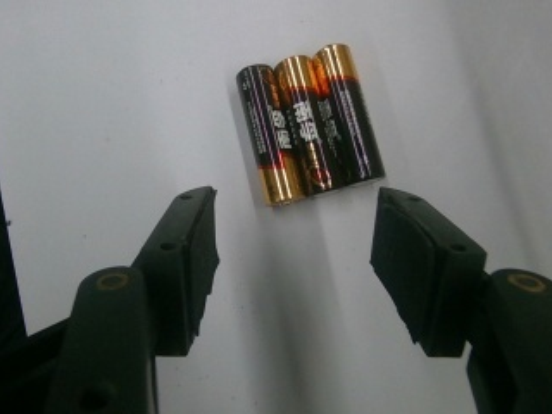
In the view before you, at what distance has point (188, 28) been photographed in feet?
0.481

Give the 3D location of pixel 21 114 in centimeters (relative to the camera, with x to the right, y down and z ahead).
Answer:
(-10.1, -3.6, 14.4)

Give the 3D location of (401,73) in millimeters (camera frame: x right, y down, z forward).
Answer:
(48, -51, 144)

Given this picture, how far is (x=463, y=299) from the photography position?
7.3 centimetres

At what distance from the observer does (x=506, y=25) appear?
0.145 meters

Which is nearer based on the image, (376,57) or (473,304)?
(473,304)

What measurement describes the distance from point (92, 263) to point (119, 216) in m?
0.020

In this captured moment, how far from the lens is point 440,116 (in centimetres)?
14.2

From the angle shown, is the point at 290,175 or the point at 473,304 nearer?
the point at 473,304

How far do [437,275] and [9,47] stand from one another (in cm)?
17.5

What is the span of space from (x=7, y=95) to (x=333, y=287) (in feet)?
0.484

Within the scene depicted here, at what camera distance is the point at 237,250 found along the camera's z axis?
13.7cm

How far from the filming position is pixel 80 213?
140 mm

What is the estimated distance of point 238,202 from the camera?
13.9 centimetres

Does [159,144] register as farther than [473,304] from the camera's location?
Yes

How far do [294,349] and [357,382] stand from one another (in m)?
0.025

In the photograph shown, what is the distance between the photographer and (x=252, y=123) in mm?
133

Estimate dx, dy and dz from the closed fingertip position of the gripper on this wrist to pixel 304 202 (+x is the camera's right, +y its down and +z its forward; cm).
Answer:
(0.5, -0.8, 2.6)

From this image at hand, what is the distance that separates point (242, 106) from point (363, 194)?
2.21 inches

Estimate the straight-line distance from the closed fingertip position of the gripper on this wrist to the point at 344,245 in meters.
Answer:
0.032

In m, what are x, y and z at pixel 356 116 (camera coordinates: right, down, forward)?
(0.027, -0.031, 0.129)

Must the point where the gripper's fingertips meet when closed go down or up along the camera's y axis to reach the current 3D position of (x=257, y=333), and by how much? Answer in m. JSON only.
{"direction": "down", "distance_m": 0.039}

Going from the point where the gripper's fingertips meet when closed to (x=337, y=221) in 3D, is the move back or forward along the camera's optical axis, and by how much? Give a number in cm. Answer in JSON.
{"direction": "forward", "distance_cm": 2.5}

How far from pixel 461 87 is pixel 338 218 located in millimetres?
68

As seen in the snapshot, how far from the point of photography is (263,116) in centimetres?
13.1
